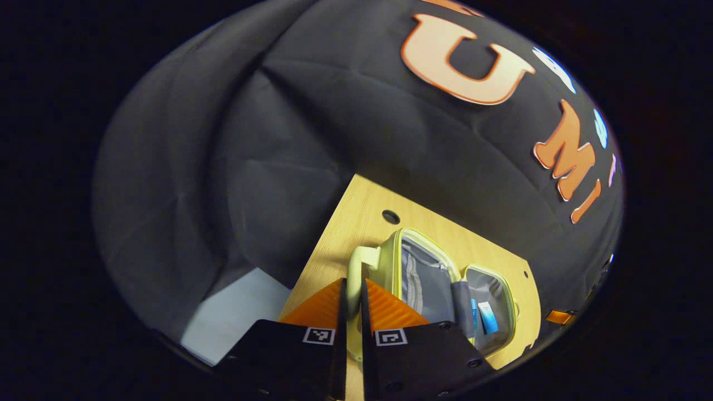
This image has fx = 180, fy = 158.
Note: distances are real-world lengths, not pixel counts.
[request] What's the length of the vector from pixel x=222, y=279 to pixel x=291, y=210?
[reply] 24.3 inches.
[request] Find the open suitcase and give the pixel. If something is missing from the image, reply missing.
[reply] x=429, y=278
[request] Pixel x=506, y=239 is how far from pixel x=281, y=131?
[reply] 40.1 inches.
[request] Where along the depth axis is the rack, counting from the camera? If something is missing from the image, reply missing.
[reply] missing
